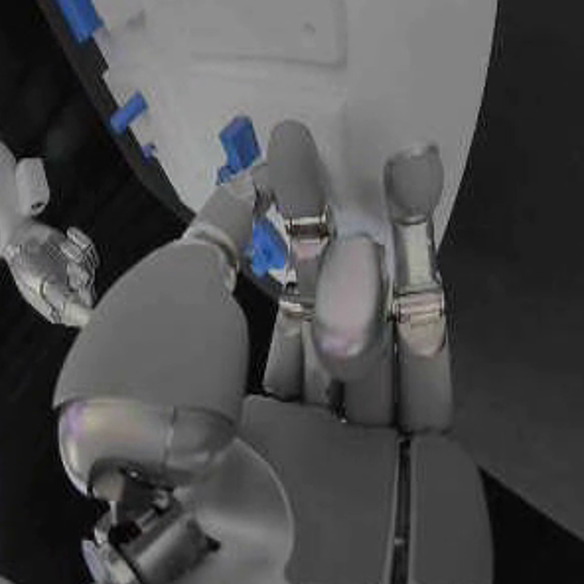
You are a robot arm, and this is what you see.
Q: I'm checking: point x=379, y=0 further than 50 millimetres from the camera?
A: yes
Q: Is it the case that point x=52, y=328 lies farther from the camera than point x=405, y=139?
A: yes
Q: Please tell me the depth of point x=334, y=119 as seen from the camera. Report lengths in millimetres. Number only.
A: 116
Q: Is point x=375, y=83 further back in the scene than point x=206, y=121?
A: no
